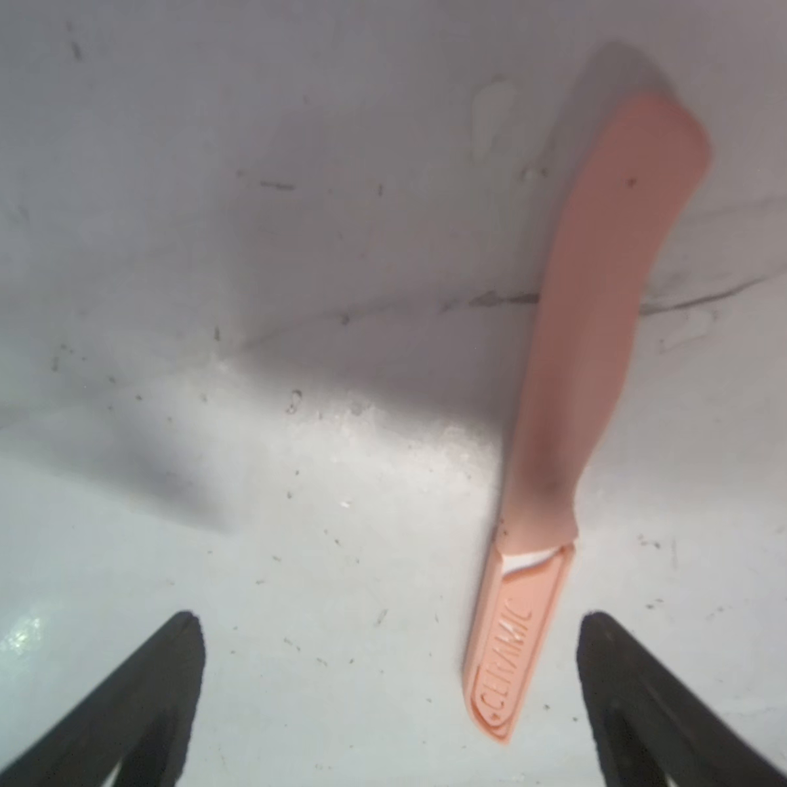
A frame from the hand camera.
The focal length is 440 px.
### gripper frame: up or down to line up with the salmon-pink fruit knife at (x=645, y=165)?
Up

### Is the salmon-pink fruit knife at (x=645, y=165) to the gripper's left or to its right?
Right

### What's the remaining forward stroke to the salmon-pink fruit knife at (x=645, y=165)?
19 millimetres

